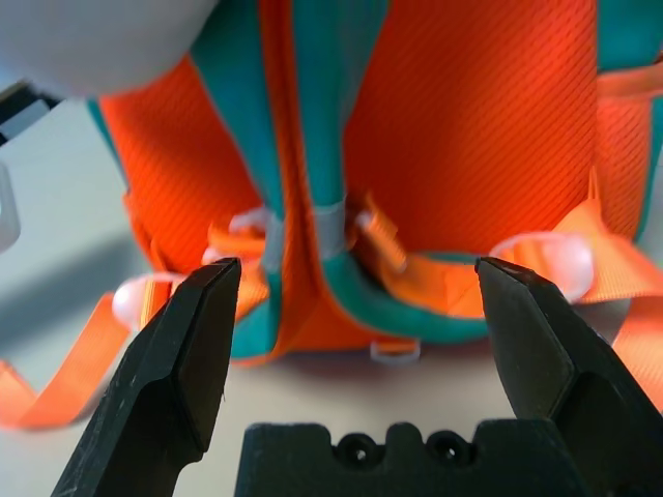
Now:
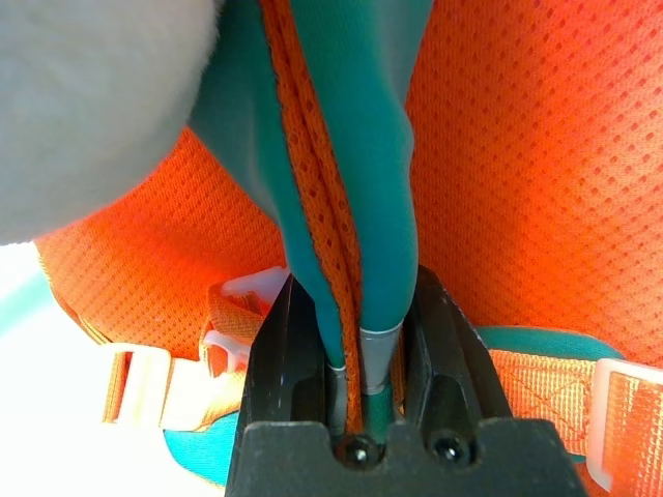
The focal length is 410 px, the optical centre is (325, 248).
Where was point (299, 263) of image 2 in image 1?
moved
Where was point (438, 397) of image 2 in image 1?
on the gripper
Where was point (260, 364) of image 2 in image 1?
on the gripper
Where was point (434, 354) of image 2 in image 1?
on the gripper
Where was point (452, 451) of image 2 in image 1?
on the gripper
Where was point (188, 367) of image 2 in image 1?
out of view
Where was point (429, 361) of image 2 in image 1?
on the gripper
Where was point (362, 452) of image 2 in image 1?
on the gripper
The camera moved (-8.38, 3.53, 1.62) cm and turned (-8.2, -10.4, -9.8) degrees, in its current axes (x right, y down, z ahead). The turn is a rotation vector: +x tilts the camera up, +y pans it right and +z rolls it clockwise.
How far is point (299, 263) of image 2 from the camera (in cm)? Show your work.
Same point in image 1: it moved, so can't triangulate
Depth ≈ 7.8 cm
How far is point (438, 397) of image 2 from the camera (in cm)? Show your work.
Same point in image 1: it moves with the camera, so can't triangulate
Depth ≈ 7.7 cm
